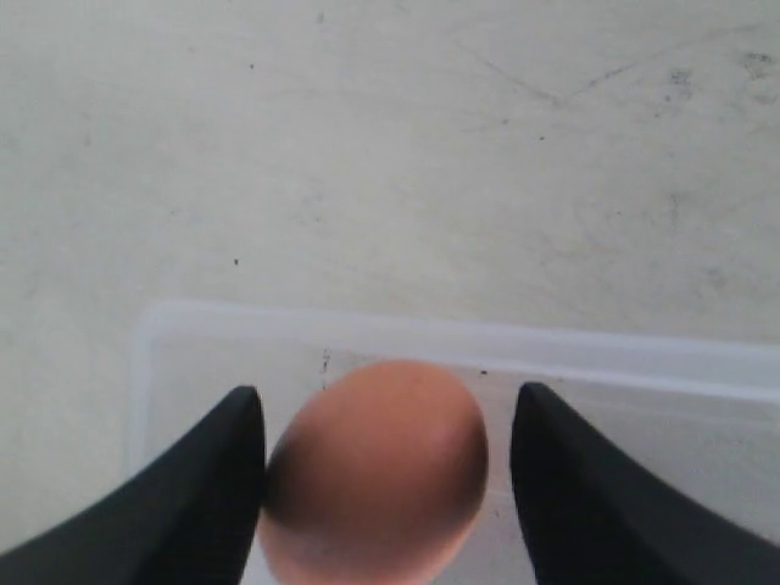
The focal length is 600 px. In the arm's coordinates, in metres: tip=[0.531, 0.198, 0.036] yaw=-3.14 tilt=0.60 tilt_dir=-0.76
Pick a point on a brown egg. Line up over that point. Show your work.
Brown egg: at (377, 471)
Going straight down, the gripper lands at: (385, 426)
Error right in the image: about 0.005 m
Error up in the image: about -0.005 m
Image right, in the arm's axes = (cos(yaw), sin(yaw)) = (cos(-3.14), sin(-3.14)) = (-1.000, -0.002)
Image up, in the arm's axes = (-sin(yaw), cos(yaw)) = (0.002, -1.000)
Move = error right * image right + error up * image up = 0.005 * (-1.000, -0.002) + (-0.005) * (0.002, -1.000) = (-0.005, 0.005) m
Target = tip + move = (0.531, 0.198) + (-0.005, 0.005) = (0.526, 0.203) m
Length of the move = sqrt((-0.005)^2 + 0.005^2) = 0.007 m
Lined up to begin with (within 0.02 m)? 0.007 < 0.02, so yes
